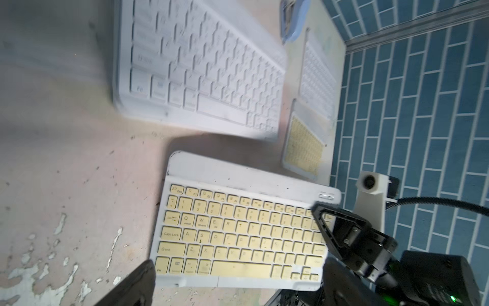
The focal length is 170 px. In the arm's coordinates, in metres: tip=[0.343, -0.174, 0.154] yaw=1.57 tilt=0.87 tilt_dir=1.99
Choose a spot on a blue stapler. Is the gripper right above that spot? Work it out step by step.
Blue stapler: pixel (291, 12)
Going straight down, the gripper lands at: (148, 199)
Gap right in the picture ≈ 0.250 m
Gap up in the picture ≈ 0.266 m
Picture right, in the arm's axes = (cos(yaw), sin(yaw)) = (cos(1.57), sin(1.57)) = (0.001, 1.000)
Picture up, in the arm's axes = (-sin(yaw), cos(yaw)) = (-1.000, 0.001)
Move = gap right * picture right + gap up * picture up = 0.250 * (0.001, 1.000) + 0.266 * (-1.000, 0.001) = (-0.266, 0.250) m
New position = tip + move = (0.343, -0.174) + (-0.266, 0.250) = (0.077, 0.076) m
Distance to move = sqrt((-0.266)^2 + 0.250^2) = 0.365 m
Lined up (within 0.02 m)? 0.365 >= 0.02, so no
